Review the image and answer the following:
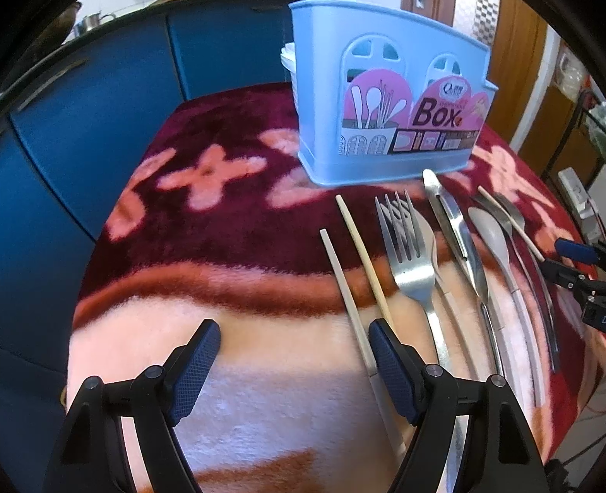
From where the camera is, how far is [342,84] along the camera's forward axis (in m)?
0.118

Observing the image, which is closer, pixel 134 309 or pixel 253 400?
pixel 253 400

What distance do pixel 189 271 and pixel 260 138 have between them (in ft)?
0.535

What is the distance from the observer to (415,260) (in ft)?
0.427

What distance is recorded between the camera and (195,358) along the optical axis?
0.078m

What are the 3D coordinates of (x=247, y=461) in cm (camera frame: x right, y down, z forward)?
(-2.4, 9.7, 7.3)

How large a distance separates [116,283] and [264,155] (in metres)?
0.164

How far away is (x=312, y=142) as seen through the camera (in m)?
0.168

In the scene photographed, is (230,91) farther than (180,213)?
Yes

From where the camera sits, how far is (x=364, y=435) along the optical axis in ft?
0.266

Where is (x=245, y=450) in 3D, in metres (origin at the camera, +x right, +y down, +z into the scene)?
(-0.025, 0.092, 0.076)

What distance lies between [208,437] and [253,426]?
0.077ft

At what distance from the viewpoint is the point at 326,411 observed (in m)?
0.089

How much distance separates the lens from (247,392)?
93 millimetres

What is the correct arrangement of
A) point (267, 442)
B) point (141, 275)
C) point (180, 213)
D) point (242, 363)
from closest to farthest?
point (267, 442)
point (242, 363)
point (141, 275)
point (180, 213)

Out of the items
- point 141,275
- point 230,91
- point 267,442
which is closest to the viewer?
point 267,442

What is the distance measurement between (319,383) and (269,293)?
0.053 metres

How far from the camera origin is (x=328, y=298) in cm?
12.2

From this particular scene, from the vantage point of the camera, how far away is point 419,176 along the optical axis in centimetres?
19.0

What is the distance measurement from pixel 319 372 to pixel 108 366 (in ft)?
0.404

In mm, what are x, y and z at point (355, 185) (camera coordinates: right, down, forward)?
(41, -48, 180)

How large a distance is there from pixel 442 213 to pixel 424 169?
61mm

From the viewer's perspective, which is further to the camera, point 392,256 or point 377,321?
point 392,256
